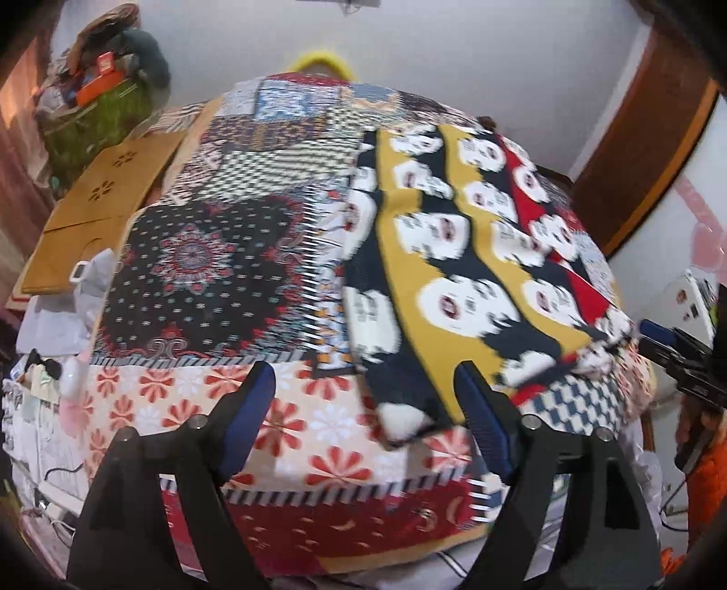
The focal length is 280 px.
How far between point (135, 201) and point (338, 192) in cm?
43.0

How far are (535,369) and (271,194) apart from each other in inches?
14.45

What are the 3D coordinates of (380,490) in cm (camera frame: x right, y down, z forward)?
(1.0, 11.9, 13.8)

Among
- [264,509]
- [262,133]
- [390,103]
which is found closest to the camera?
[264,509]

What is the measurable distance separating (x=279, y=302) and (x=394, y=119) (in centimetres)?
58.4

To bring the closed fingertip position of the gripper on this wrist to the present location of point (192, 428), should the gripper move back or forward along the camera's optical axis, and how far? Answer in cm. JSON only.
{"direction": "back", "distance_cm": 6.6}

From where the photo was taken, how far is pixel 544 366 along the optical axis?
0.155 meters

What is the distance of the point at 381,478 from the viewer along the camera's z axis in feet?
0.466

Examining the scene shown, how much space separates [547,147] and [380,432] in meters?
2.305

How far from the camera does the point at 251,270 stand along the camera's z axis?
271 mm

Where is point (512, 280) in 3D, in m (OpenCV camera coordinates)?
(0.141, -0.012, 0.239)

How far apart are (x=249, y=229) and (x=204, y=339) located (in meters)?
0.149

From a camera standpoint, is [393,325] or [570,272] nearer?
[393,325]

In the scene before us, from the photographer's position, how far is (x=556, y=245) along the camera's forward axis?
1.007ft

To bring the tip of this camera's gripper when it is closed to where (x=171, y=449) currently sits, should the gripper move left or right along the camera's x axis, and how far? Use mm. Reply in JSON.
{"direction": "left", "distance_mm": 54}

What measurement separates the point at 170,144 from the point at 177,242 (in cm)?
48.6

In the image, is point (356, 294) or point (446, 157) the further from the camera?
point (446, 157)

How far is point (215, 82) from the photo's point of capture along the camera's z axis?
101.5cm

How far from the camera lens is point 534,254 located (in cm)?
27.3

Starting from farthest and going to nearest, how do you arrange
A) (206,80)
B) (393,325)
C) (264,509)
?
(206,80) > (393,325) > (264,509)

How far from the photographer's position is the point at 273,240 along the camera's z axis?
0.975ft

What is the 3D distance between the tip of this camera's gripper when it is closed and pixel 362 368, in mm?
52

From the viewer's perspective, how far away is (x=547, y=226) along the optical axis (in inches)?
12.57

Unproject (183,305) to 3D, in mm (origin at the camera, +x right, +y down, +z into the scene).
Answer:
(-177, 12, 233)

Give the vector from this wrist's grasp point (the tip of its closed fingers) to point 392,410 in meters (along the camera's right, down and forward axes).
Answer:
(0.017, 0.034, 0.022)

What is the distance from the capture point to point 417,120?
626 millimetres

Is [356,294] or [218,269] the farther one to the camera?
[218,269]
